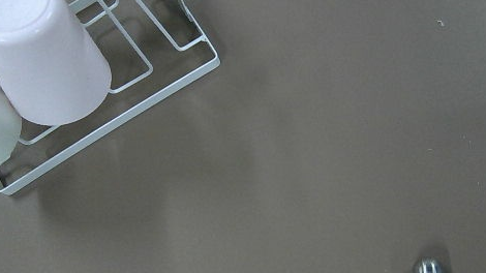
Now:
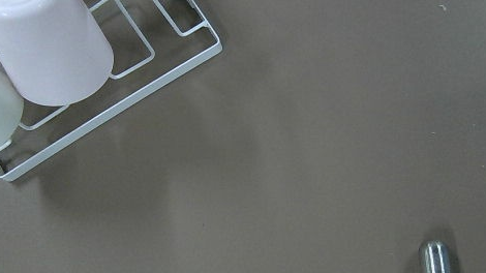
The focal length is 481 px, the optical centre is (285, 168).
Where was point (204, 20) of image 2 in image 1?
[202, 34]
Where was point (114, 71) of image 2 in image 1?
[112, 86]
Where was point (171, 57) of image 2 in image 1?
[169, 72]
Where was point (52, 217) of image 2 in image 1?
[50, 231]
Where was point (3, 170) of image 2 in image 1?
[2, 184]
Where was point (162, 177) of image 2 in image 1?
[160, 192]
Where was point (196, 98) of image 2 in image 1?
[194, 113]
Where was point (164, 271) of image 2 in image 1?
out of view
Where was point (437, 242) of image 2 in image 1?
[432, 260]
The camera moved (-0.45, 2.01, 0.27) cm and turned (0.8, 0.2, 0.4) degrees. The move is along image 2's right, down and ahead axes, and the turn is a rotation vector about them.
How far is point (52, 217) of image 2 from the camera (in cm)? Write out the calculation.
In image 1: (50, 231)
Lens distortion: small
Without the rotation = (50, 231) rotated by (-0.8, -0.2, -0.4) degrees = (48, 240)
Shift in y = 240 - 217 = 23 px
Pixels from centre = 240 - 168 = 72 px
Depth = (focal length × move down - pixels from centre × move ahead) / shift = (481 × 2.01 - 72 × 0.27) / 23 = (966.81 - 19.44) / 23 = 947.37 / 23 = 41.2 cm
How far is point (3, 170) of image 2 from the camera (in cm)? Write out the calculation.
In image 1: (2, 184)
Lens distortion: small
Without the rotation = (2, 184) rotated by (-0.8, -0.2, -0.4) degrees = (0, 193)
Shift in y = 193 - 170 = 23 px
Pixels from centre = 193 - 168 = 25 px
Depth = (focal length × move down - pixels from centre × move ahead) / shift = (481 × 2.01 - 25 × 0.27) / 23 = (966.81 - 6.75) / 23 = 960.06 / 23 = 41.7 cm
